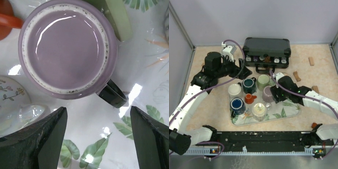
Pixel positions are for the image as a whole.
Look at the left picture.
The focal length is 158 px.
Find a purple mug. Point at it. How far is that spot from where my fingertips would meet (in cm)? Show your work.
Where the fingertips would meet: at (98, 110), depth: about 14.9 cm
Purple mug: at (66, 51), depth: about 12.8 cm
Ahead = object depth - fingertip depth = 12.8 - 14.9 = -2.1 cm
Right of the fingertips: about -2.5 cm
Down from the fingertips: about -5.0 cm
Total distance = sqrt(ahead^2 + right^2 + down^2) = sqrt((-2.1)^2 + (-2.5)^2 + (-5.0)^2) = 6.0 cm
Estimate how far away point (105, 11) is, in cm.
14.4
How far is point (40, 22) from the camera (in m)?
0.12
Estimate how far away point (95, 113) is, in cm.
22.4
